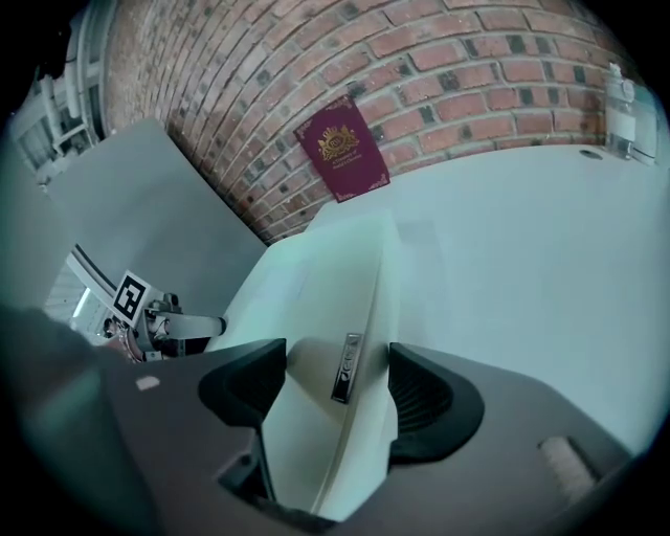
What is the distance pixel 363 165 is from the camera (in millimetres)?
325

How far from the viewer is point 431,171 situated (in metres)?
0.289

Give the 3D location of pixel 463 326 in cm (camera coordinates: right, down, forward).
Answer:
(12.2, 6.0, 12.2)

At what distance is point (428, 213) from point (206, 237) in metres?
0.664

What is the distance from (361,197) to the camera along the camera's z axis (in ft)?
1.232

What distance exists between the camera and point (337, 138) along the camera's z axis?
292mm

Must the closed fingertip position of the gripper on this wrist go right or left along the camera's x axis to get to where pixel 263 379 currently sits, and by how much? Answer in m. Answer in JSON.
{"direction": "left", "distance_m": 0.029}

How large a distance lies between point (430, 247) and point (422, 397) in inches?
7.42

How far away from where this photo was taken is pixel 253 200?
0.574 meters

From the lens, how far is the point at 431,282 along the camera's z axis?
168 millimetres

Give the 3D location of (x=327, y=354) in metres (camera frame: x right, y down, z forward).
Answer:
(-0.005, 0.050, 0.080)

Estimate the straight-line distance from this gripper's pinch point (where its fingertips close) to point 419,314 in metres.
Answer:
0.108

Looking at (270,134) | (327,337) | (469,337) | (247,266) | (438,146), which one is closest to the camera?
(327,337)

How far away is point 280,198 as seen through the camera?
1.752 feet

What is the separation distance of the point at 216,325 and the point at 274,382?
0.479 ft

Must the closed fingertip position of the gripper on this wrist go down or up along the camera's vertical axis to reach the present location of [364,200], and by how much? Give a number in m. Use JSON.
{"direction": "up", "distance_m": 0.205}

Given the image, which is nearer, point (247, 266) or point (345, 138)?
point (345, 138)

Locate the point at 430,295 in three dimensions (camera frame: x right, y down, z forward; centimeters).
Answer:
(10.5, 3.5, 16.0)

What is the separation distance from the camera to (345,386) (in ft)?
0.213

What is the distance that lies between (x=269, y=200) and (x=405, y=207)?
499mm

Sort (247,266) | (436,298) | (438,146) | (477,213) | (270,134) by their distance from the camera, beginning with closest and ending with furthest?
1. (436,298)
2. (477,213)
3. (438,146)
4. (270,134)
5. (247,266)

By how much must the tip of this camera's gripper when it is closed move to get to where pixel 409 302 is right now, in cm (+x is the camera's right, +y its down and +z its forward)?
(9.1, -0.9, 6.4)

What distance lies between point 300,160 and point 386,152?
0.784 ft

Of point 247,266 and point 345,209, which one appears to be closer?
point 345,209

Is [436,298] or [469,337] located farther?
[436,298]

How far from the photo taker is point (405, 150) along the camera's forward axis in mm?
304

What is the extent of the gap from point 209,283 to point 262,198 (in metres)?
0.370
